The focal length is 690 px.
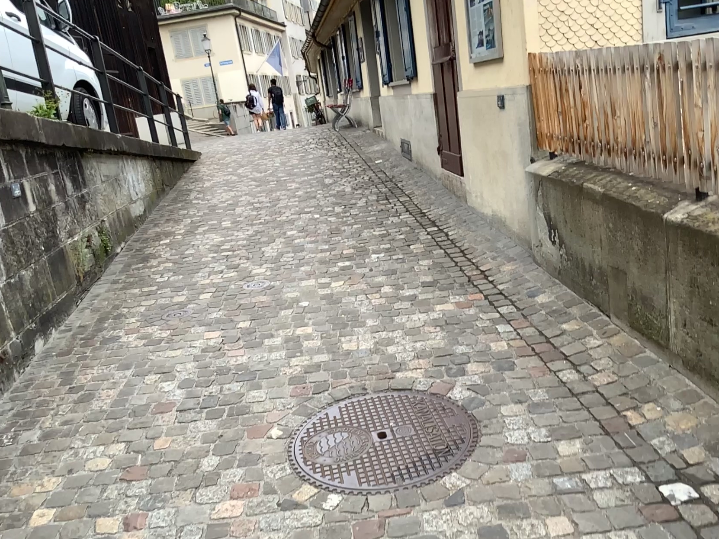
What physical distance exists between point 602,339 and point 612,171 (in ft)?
2.58

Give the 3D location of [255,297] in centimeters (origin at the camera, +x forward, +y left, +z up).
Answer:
(448, 67, -18)

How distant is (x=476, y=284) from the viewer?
13.8ft

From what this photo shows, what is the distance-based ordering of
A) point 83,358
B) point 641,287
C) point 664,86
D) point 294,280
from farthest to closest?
point 294,280, point 83,358, point 641,287, point 664,86

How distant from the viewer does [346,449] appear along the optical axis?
262 centimetres

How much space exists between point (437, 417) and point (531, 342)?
2.65 feet

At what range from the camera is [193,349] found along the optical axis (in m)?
3.75

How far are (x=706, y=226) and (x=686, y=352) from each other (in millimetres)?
538

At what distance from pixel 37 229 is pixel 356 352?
2.23 meters

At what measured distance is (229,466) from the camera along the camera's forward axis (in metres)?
2.60

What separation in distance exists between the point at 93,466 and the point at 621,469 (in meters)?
1.97

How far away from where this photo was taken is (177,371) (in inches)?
137

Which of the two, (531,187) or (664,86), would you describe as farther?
(531,187)

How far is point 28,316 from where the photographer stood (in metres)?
3.92

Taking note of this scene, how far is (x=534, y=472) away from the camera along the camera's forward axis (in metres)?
2.35

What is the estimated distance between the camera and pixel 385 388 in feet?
10.1

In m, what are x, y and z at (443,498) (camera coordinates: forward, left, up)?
(2.26, -0.28, -0.76)

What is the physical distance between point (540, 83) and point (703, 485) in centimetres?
241

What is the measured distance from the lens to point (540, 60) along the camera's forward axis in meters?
3.76

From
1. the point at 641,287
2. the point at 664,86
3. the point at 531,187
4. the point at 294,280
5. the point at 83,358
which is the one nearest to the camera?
the point at 664,86

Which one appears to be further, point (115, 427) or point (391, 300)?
point (391, 300)

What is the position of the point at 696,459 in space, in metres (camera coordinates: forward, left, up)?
(2.29, -1.13, -0.64)
